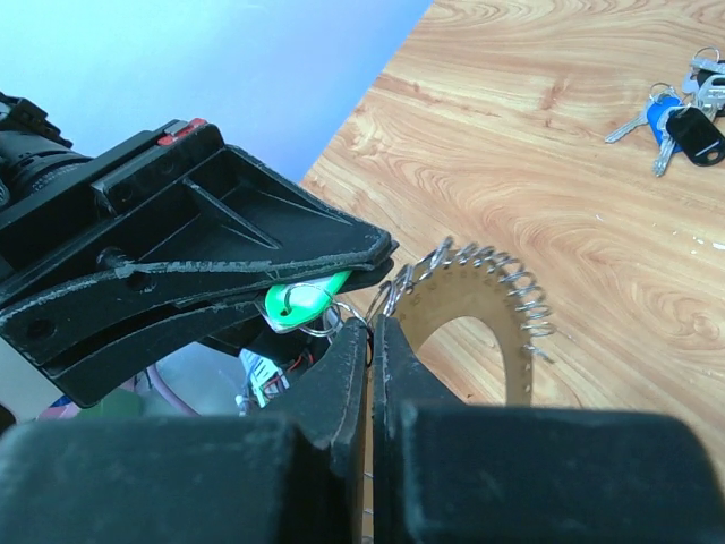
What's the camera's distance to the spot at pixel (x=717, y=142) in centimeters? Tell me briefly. 29.8 centimeters or so.
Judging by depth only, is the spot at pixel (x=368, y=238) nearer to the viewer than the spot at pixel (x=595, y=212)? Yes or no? Yes.
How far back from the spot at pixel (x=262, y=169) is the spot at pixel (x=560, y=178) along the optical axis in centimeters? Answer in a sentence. The spot at pixel (x=560, y=178) is 19.5 centimeters farther back.
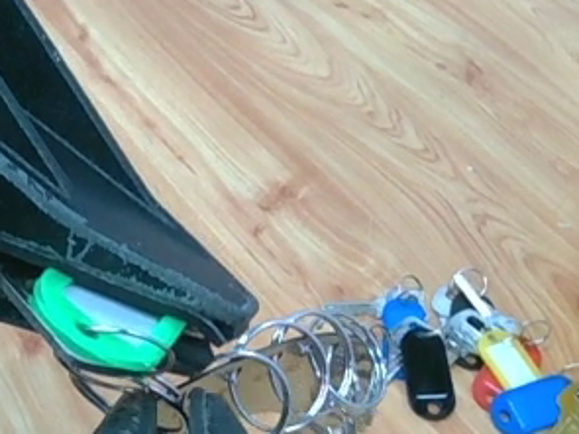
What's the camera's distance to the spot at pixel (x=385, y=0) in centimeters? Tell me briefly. 65.7 centimeters or so.
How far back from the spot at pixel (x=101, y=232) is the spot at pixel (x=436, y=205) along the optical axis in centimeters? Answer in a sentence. The spot at pixel (x=436, y=205) is 38.0 centimeters farther back.
